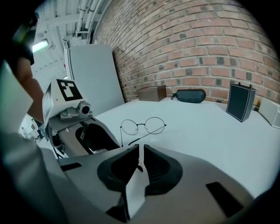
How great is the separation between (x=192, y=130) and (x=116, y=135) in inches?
9.91

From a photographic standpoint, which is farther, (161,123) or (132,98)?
(132,98)

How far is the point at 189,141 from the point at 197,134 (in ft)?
0.119

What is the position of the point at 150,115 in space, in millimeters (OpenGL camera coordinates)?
(40, -15, -294)

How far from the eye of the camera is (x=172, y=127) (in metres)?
0.196

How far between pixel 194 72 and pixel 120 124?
0.495 meters

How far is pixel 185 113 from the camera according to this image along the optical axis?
0.796 feet

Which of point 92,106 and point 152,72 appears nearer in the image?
point 152,72

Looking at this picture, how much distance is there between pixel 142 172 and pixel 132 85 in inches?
30.31

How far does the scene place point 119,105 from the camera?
0.550m

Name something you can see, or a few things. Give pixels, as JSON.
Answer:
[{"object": "small black box", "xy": [239, 103]}, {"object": "dark glasses case", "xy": [189, 95]}]

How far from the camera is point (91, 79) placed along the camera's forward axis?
0.553 metres

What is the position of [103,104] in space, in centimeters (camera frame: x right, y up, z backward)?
(-43.4, 8.8, -70.4)

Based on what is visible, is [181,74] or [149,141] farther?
[181,74]

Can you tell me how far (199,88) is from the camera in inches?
12.10

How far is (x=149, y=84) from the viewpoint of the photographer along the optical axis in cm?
56.0

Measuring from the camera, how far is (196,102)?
28.6 cm

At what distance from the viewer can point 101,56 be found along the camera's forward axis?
21.79 inches
